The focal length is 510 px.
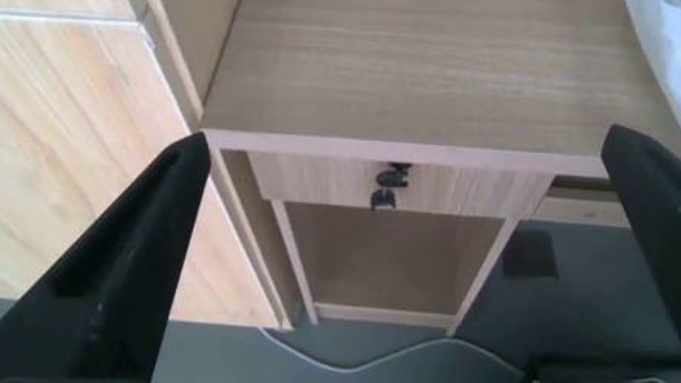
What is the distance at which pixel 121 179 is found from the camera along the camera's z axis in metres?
0.522

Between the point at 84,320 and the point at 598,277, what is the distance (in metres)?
1.173

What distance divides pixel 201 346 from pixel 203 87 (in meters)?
0.744

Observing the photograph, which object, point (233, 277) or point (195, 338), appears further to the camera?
point (195, 338)

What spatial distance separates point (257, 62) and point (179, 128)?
9.2 centimetres

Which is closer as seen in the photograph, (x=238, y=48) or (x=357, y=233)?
(x=238, y=48)

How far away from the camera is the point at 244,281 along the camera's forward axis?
0.747 meters

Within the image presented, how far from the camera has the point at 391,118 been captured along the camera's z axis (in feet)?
1.389

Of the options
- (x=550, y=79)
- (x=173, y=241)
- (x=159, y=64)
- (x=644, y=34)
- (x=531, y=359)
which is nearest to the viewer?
(x=173, y=241)

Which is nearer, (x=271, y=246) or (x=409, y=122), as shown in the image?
(x=409, y=122)

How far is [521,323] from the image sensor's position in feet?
3.403

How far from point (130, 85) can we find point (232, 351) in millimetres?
760

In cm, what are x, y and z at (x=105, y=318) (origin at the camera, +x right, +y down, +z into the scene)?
(-3.7, 2.0, 8.0)

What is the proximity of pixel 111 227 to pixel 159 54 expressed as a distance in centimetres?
29.7

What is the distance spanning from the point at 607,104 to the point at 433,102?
0.153 metres

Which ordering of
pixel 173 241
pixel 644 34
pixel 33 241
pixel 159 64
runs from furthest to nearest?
pixel 33 241 → pixel 644 34 → pixel 159 64 → pixel 173 241

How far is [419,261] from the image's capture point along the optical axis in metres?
0.980

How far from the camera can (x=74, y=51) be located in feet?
1.186

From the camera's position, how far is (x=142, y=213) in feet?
0.335

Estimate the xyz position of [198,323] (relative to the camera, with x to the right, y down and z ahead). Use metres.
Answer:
(-0.293, 0.271, 1.061)

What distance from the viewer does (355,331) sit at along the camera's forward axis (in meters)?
1.045

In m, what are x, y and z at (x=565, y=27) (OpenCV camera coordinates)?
(0.219, -0.160, 0.479)

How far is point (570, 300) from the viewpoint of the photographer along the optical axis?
41.59 inches
